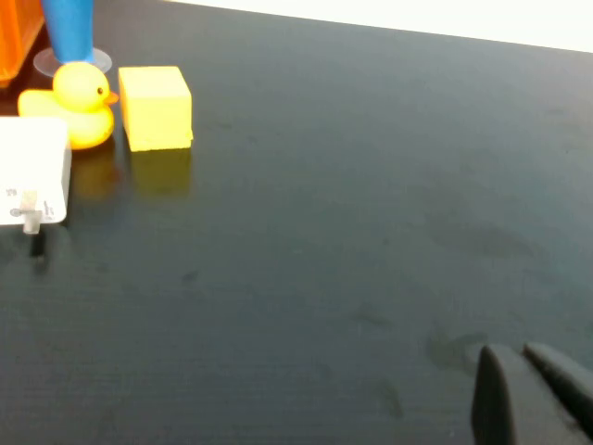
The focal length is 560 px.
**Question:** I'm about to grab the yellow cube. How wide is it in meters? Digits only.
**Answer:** 0.041

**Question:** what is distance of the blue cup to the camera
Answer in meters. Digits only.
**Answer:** 0.384

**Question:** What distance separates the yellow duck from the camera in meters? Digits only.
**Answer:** 0.322

